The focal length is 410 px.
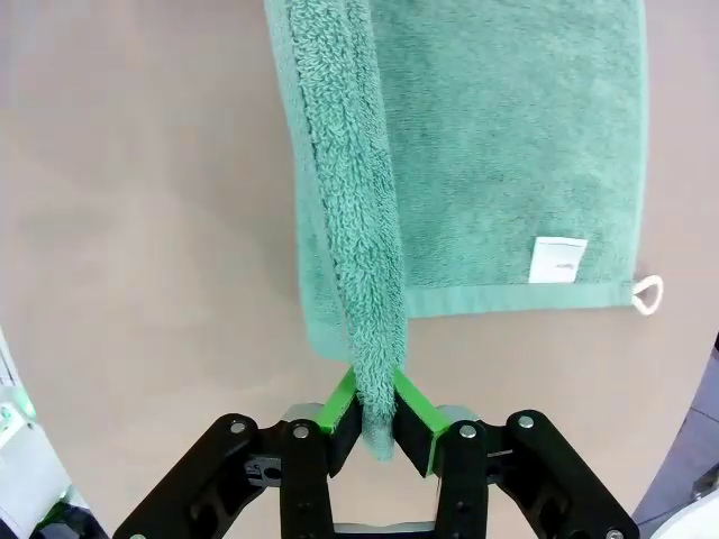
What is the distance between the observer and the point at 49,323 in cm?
22.2

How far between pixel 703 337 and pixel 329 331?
31.9cm

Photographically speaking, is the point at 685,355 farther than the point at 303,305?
Yes

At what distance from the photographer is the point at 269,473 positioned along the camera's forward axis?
0.10 m

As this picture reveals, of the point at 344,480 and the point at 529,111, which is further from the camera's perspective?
the point at 344,480

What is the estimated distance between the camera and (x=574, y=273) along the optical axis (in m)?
0.23

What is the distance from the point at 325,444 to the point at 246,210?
0.461ft

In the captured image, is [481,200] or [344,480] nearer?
[481,200]

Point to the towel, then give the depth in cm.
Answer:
(494, 157), 20.2 cm

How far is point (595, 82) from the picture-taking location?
0.617 feet

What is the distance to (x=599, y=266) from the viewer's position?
9.01 inches

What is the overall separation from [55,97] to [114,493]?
1.056ft

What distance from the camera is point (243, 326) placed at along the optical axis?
0.752ft

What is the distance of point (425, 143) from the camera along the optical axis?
19.7 centimetres

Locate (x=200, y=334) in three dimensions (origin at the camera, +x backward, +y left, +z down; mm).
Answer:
(-229, 96, 33)

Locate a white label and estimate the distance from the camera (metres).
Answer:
[558, 258], 0.225 metres

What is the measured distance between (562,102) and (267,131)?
160 millimetres

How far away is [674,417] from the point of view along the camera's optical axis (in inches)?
11.52

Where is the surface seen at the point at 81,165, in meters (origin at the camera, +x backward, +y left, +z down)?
(-0.189, 0.161, -0.065)
